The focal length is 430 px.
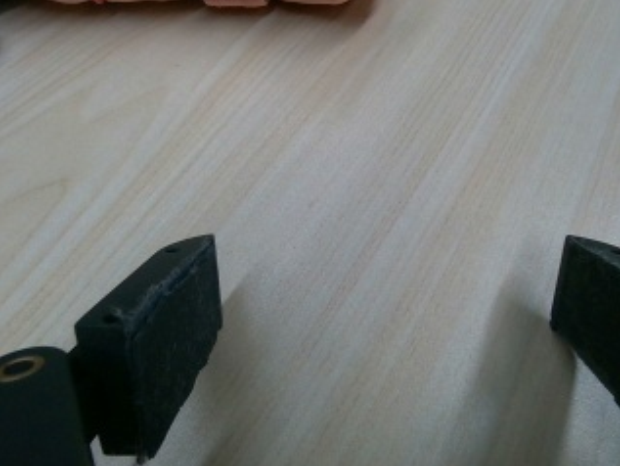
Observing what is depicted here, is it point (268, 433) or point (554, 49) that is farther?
point (554, 49)

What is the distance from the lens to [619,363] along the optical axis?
2.75 inches

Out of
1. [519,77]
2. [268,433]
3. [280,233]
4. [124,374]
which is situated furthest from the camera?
[519,77]

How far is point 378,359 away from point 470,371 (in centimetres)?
2.2

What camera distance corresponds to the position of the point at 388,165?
12.5 centimetres

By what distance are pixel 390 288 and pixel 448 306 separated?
0.015 m

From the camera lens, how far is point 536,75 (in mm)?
139

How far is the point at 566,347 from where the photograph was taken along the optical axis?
97mm

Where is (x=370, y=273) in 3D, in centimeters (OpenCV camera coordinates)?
(1.6, 1.0, 11.0)

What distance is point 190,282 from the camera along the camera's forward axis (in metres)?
0.079

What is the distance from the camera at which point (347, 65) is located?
0.146 metres

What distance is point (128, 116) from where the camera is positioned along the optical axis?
14.1 centimetres

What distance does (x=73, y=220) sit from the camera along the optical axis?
0.124 meters

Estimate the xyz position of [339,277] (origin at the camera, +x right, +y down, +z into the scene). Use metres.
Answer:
(0.008, 0.011, 0.110)

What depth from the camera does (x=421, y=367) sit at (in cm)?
9.8

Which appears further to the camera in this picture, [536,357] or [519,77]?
[519,77]

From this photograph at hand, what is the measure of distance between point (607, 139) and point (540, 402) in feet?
0.282

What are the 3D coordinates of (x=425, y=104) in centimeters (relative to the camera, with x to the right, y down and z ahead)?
(3.8, -4.2, 13.6)

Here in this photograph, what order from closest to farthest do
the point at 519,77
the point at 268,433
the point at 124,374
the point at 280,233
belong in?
the point at 124,374, the point at 268,433, the point at 280,233, the point at 519,77

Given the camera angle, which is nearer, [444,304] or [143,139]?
[444,304]

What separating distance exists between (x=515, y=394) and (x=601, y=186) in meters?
0.068

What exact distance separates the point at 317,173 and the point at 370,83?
0.133ft
